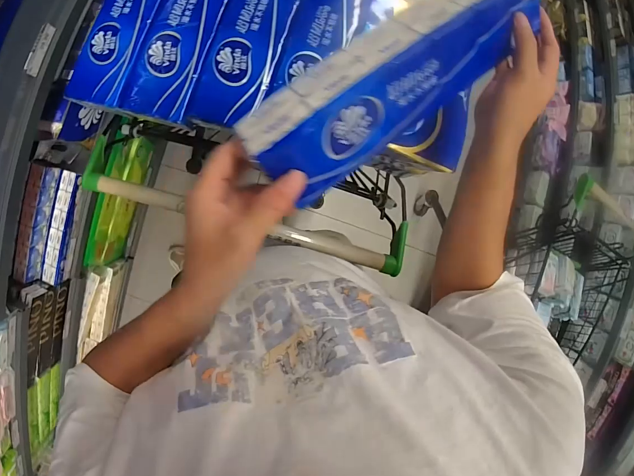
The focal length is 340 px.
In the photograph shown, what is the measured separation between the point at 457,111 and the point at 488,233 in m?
0.18

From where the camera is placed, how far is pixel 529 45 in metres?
0.22

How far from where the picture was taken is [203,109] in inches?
12.38

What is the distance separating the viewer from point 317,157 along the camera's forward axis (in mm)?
240

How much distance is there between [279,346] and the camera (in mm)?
278

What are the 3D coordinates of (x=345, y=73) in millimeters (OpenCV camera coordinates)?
(24, -114, 221)

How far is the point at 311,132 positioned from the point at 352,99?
3.6 centimetres

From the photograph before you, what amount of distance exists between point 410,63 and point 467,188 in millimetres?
153

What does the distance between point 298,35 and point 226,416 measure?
1.159 feet

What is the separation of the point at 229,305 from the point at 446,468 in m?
0.26

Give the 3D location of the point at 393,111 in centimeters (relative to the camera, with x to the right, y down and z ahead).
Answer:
(6.1, -9.4, 24.3)

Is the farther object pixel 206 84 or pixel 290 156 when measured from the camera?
pixel 206 84

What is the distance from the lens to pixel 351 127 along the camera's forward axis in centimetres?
23.4

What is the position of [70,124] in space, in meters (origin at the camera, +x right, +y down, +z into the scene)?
(-0.540, -0.266, 0.593)

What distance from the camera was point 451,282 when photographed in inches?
14.34

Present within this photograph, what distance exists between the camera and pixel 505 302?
300 mm

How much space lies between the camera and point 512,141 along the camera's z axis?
0.26 metres

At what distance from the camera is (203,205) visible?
9.20 inches

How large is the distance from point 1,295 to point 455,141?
82.1 cm

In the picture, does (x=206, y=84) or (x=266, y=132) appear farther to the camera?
(x=206, y=84)
